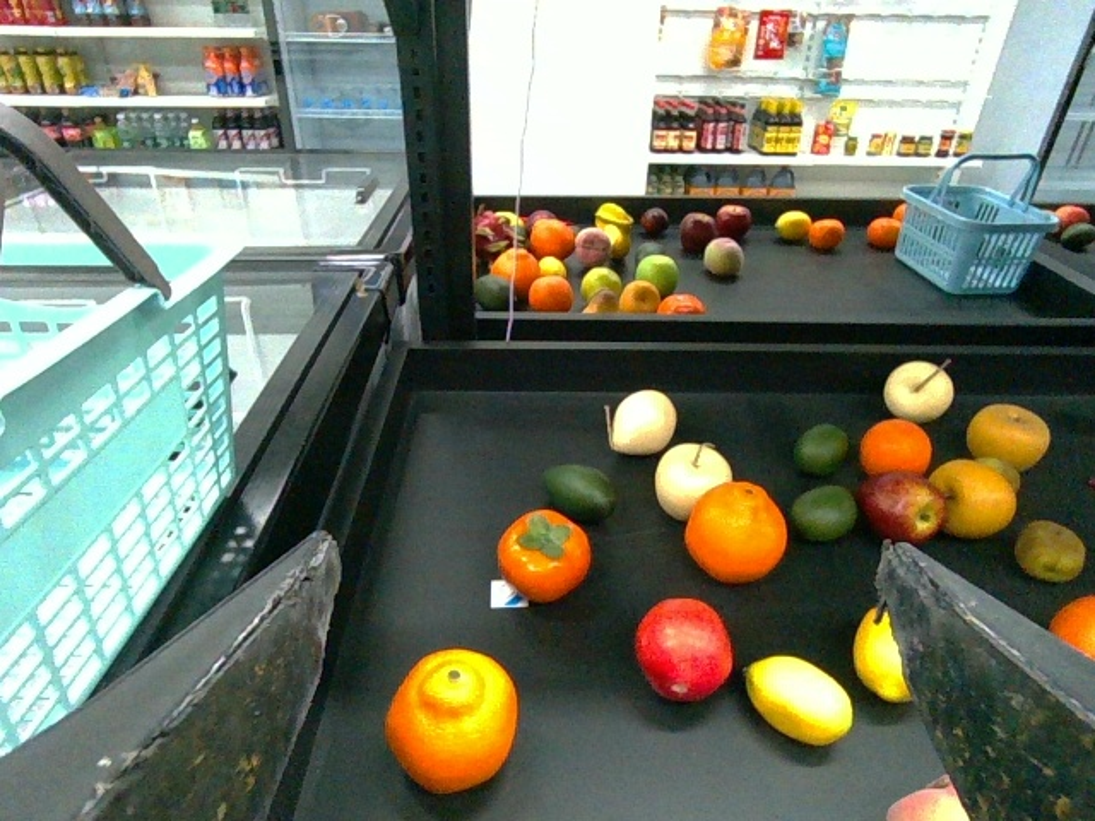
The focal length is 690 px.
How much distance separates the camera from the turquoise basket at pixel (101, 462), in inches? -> Approximately 14.2 inches.
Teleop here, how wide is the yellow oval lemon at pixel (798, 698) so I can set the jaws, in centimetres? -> About 6.0 centimetres.
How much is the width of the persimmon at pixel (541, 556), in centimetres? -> Maybe 8.8 centimetres.
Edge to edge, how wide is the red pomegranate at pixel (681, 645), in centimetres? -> It's about 7.9 centimetres across.
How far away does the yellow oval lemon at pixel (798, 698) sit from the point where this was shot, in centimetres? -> 53.0 centimetres, roughly.
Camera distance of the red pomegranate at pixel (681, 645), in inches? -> Around 21.4 inches.
